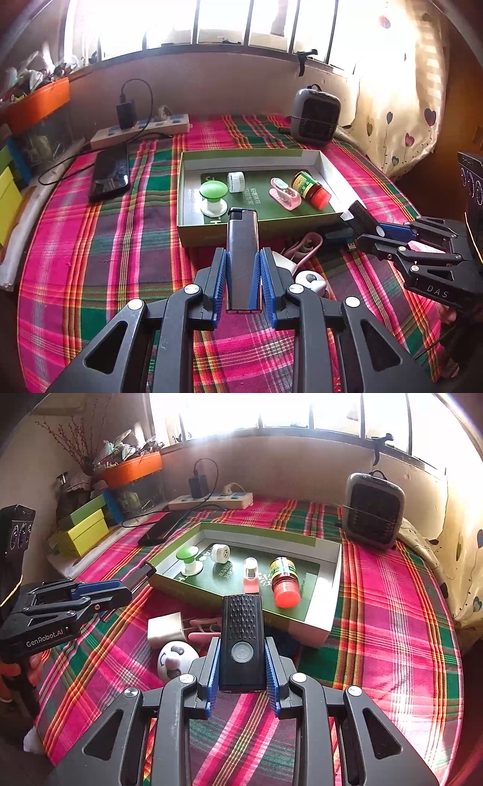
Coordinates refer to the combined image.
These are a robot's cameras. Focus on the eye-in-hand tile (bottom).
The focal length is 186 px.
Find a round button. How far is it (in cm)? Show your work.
Position in the image: (242, 652)
Endpoints: (233, 659), (251, 645)
Size in pixels = sqrt((251 - 233)^2 + (659 - 645)^2) = 23 px
Real size: about 1.3 cm
Depth = focal length * real size / size in pixels = 186 * 1.3 / 23 = 10.5 cm
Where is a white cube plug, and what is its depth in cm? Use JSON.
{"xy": [166, 630], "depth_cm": 17.7}
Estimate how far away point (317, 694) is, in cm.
6.5
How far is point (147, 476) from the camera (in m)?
0.489
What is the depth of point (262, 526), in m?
0.355
